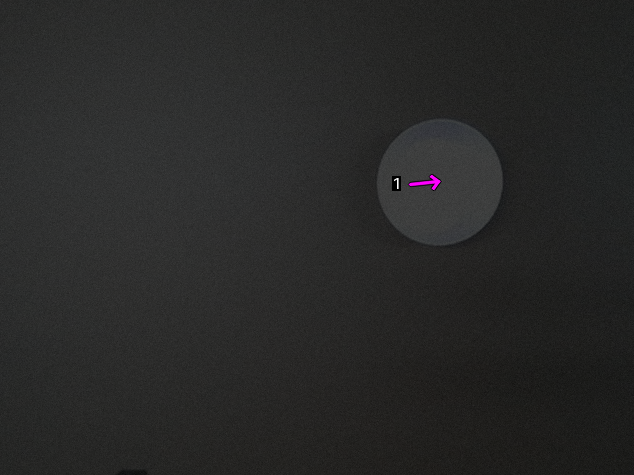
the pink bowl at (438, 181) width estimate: 5.0 inches
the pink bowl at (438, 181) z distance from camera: 23.0 inches
